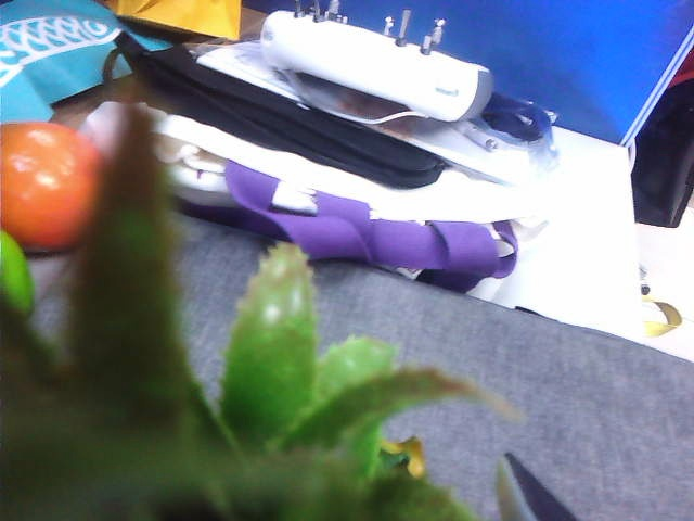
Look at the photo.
(1) How far away from the fingertips is the bag @ 189,89? Reply in plain English.
Solution: The fingertips are 33.2cm from the bag @ 189,89.
